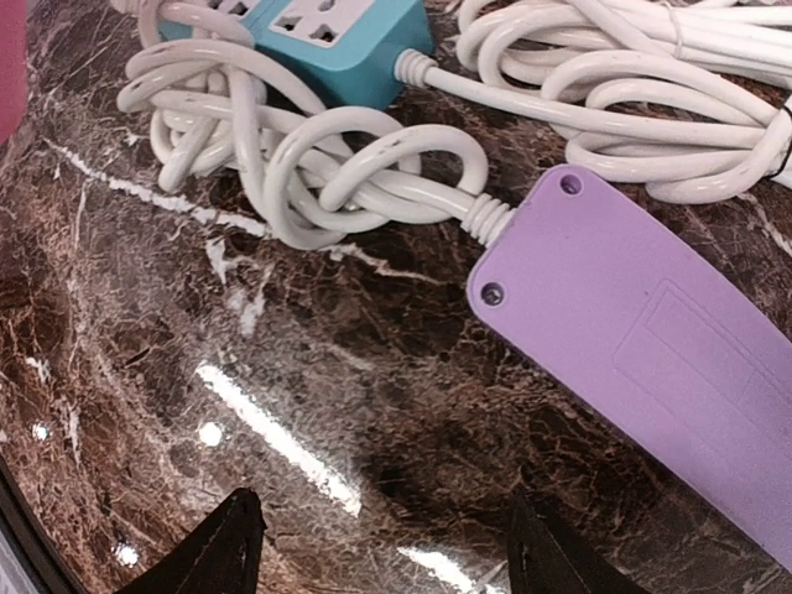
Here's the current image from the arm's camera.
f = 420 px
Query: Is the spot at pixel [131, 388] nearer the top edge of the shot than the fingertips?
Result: Yes
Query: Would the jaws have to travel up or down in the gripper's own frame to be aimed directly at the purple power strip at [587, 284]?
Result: Up
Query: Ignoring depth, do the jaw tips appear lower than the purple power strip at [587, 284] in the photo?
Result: Yes
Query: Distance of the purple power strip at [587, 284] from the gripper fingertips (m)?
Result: Around 0.073 metres
